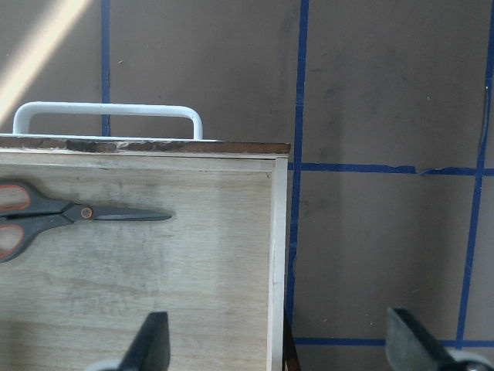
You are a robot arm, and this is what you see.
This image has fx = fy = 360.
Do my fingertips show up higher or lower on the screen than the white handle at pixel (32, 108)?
Lower
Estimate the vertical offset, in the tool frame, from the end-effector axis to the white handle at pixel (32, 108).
Up 110 millimetres
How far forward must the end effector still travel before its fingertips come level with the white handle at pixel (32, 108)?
~162 millimetres
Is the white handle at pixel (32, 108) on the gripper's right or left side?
Left
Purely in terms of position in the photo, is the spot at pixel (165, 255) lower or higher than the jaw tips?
Higher
